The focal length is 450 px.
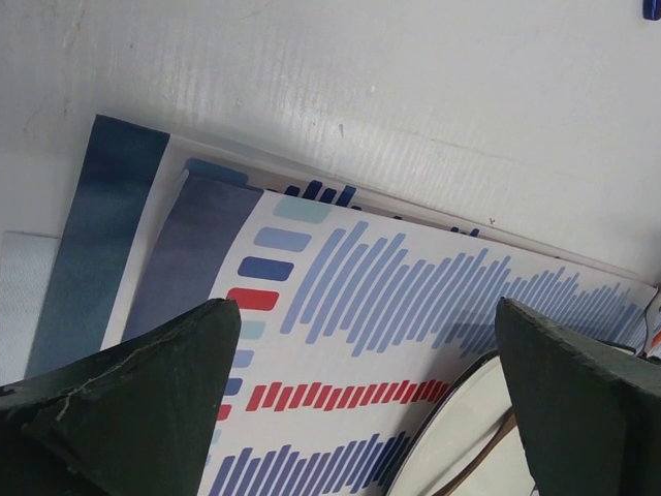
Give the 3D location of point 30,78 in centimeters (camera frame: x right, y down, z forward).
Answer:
(-8.5, -4.9, 13.5)

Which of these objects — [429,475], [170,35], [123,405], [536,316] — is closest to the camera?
[123,405]

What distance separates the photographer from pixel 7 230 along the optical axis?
15.0cm

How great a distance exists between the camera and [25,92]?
0.14 m

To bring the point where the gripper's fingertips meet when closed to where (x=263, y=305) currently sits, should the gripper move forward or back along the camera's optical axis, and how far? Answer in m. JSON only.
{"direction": "forward", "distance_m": 0.058}

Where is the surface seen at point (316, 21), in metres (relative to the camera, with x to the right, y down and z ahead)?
(-0.005, -0.081, 0.161)

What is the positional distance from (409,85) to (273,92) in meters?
0.06

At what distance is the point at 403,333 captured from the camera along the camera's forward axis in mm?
258

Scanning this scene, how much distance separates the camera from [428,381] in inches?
11.43

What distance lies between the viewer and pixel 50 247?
0.519ft

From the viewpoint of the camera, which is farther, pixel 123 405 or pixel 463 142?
pixel 463 142

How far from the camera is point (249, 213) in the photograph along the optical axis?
17.8 cm

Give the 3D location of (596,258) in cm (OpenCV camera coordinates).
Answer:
(19.7, 0.8, 31.6)

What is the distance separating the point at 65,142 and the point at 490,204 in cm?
19.6

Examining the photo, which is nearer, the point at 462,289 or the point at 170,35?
the point at 170,35

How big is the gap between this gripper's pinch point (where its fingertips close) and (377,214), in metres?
0.07

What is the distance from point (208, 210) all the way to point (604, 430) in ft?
0.47

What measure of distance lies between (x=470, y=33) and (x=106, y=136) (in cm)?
14.9

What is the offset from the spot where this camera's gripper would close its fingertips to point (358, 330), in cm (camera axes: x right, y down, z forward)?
(0.4, 2.5, 9.2)

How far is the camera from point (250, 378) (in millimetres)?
223

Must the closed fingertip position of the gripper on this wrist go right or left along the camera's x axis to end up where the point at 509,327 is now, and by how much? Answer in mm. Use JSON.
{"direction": "right", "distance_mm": 42}

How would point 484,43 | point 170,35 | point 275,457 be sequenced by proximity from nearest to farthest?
point 170,35
point 484,43
point 275,457

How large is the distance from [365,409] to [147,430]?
0.657 ft

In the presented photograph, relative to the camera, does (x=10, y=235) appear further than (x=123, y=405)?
Yes

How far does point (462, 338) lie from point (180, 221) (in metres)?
0.19

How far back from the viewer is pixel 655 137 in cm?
28.2

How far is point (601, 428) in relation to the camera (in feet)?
0.25
